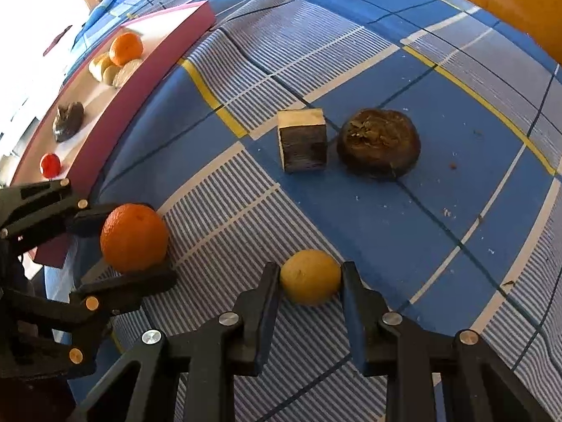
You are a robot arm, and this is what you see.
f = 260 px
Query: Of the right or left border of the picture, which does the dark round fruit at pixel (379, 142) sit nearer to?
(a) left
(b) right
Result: b
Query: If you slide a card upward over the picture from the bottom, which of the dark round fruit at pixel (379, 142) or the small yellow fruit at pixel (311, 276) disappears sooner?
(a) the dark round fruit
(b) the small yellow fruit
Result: b
